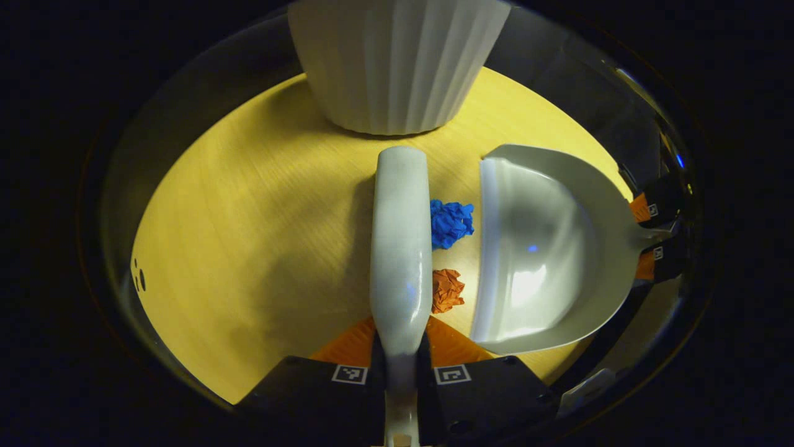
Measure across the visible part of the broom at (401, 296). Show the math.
True size ~ 3.4 cm
Endpoints: (369, 295), (431, 297)
Size in pixels = sqrt((431 - 369)**2 + (297 - 295)**2) = 62 px
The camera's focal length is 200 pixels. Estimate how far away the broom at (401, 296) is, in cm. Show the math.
Depth = focal length * true size / size in pixels = 200 * 3.4 / 62 = 11.0 cm
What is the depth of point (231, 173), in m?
0.16
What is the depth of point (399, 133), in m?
0.16
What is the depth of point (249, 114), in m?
0.18
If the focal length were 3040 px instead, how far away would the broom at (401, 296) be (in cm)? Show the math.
Depth = focal length * true size / size in pixels = 3040 * 3.4 / 62 = 166.7 cm
